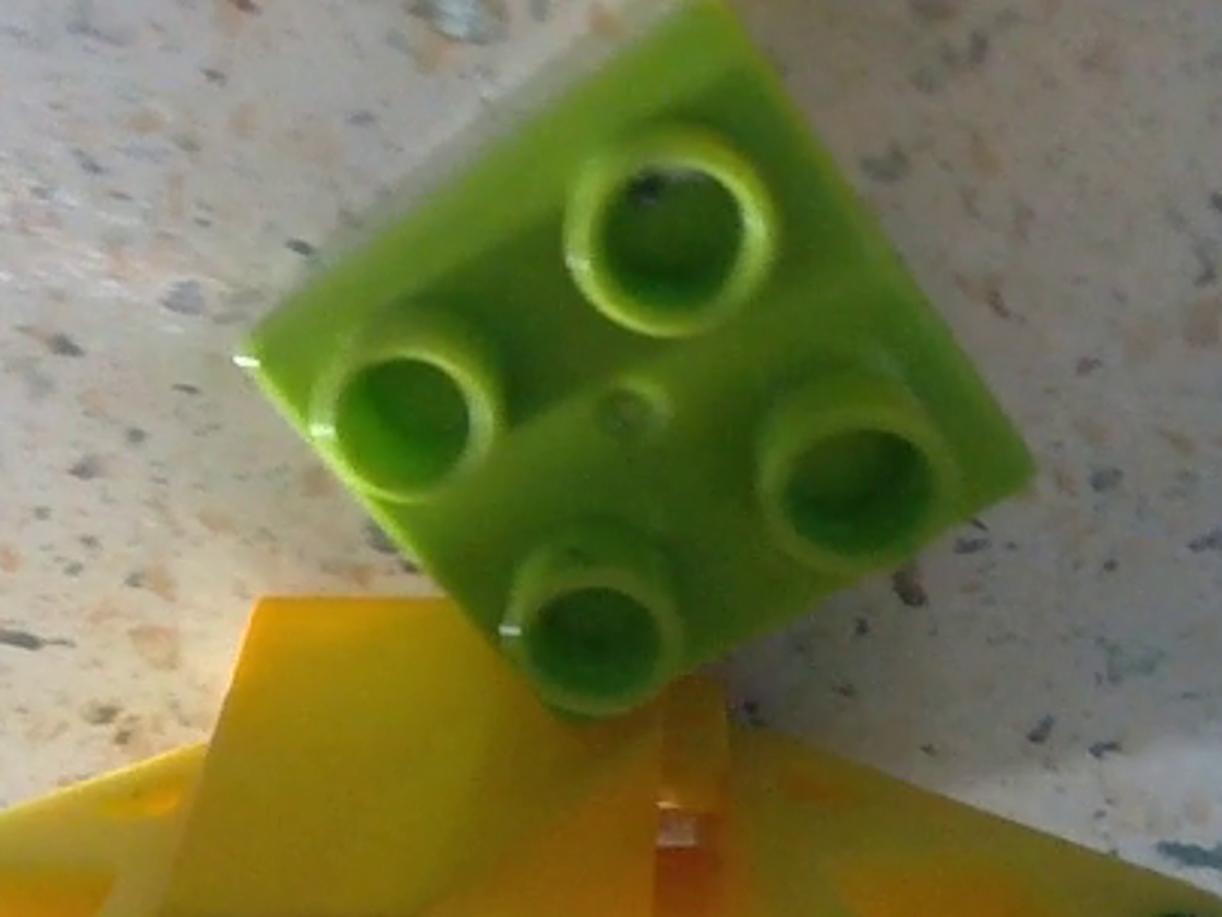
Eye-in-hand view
Give me the width of the green lego, please.
Options: 30 millimeters | 8 millimeters | 15 millimeters
-> 30 millimeters
Can you tell how far the green lego is from the camera?
Options: 62 millimeters | 114 millimeters
-> 62 millimeters
